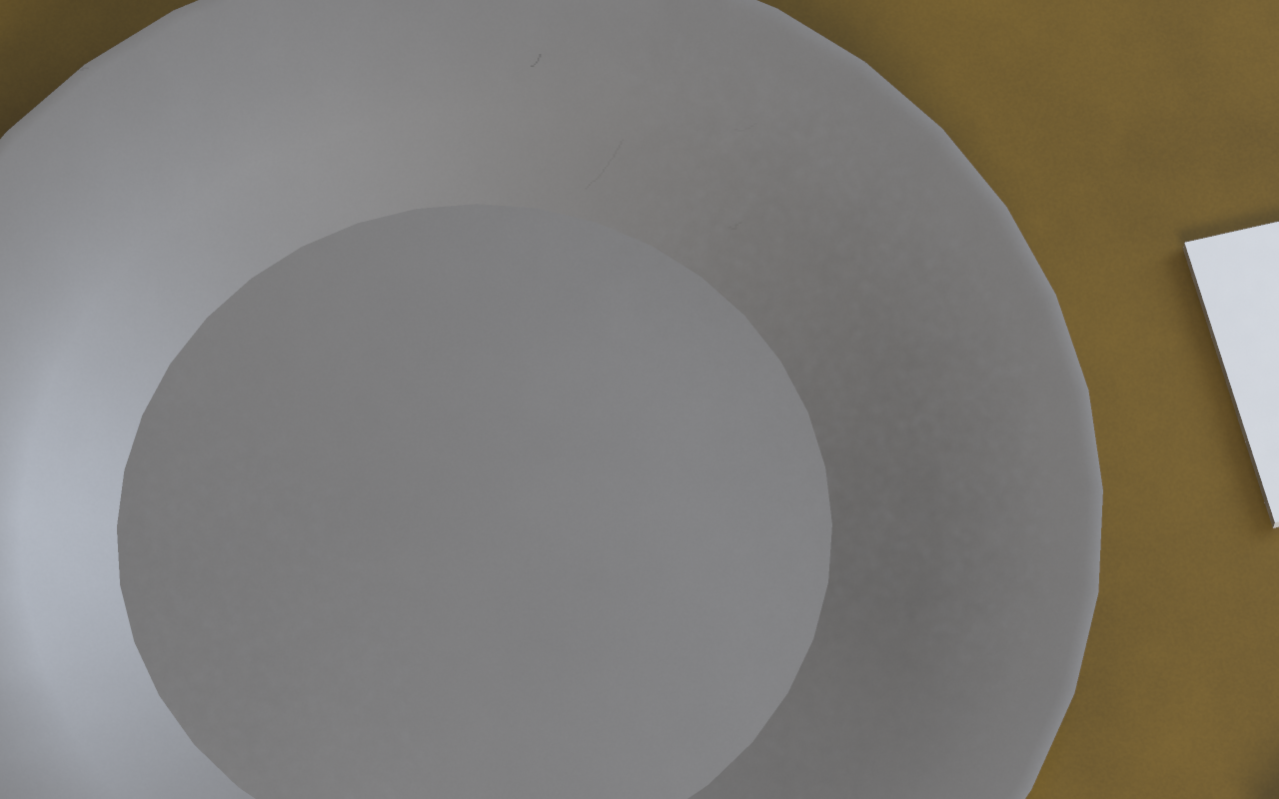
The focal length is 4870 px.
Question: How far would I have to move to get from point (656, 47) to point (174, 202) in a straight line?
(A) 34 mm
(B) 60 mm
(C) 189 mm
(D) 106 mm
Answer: (D)

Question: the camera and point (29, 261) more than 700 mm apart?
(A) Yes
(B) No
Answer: (A)

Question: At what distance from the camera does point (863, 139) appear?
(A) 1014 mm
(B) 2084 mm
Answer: (A)

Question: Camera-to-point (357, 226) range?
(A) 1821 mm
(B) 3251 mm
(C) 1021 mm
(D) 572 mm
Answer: (C)

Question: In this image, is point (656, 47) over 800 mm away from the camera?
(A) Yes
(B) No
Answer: (A)

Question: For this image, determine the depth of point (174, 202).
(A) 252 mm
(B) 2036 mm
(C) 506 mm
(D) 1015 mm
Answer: (D)

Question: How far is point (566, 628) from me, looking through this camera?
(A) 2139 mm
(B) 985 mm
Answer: (B)

